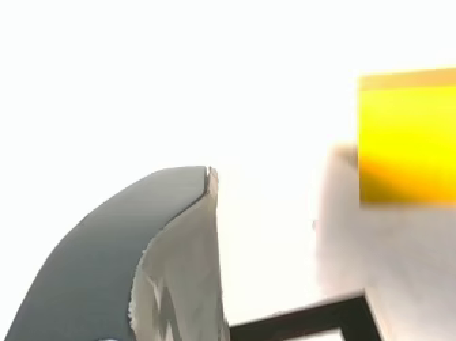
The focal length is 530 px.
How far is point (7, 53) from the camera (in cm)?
23.7
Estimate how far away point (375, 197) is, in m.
0.197
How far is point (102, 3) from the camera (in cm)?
21.7
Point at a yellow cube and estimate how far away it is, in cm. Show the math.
Position in the image: (424, 135)
Edges: (426, 71), (426, 204)
Size in the image = 204 - 71 = 133 px
Physical size ≈ 4.8 cm
Depth = focal length * physical size / size in the image = 530 * 4.8 / 133 = 19.1 cm
